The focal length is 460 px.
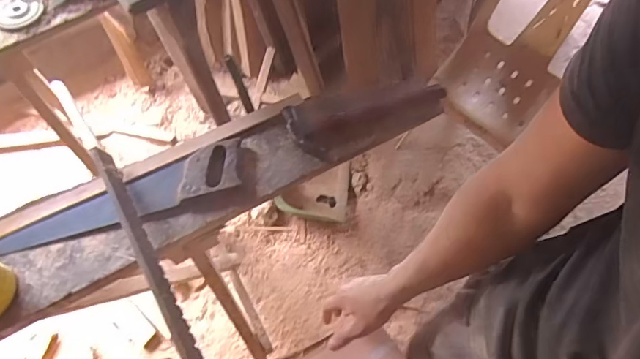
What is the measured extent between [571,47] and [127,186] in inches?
71.29

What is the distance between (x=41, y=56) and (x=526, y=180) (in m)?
1.734

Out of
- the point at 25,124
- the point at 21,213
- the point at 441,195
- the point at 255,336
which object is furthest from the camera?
the point at 25,124

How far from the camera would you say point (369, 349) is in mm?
684

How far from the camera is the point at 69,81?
1.697 metres

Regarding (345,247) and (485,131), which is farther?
(345,247)

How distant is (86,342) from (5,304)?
68.3 centimetres

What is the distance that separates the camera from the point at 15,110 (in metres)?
1.710

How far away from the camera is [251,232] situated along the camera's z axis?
4.903ft

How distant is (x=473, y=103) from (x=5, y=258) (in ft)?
3.772

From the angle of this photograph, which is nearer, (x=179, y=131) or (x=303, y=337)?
(x=303, y=337)

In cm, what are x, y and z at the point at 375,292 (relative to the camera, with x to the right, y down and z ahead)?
(7.7, 15.2, 62.9)

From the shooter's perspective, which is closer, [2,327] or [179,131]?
[2,327]

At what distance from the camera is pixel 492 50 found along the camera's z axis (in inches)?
53.35

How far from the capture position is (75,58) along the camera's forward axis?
5.661ft

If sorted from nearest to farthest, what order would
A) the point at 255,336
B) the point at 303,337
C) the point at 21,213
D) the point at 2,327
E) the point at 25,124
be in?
the point at 2,327 < the point at 21,213 < the point at 255,336 < the point at 303,337 < the point at 25,124

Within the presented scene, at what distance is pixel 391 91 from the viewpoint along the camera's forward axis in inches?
36.70

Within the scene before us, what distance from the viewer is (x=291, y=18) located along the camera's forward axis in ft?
3.679

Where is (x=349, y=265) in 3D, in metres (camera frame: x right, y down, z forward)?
(0.096, 0.265, 1.444)

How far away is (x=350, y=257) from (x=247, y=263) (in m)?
0.322

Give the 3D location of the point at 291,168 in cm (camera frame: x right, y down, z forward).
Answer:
(-5.1, -2.2, 85.2)

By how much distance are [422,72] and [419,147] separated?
41.8 cm

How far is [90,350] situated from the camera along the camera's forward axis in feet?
4.382
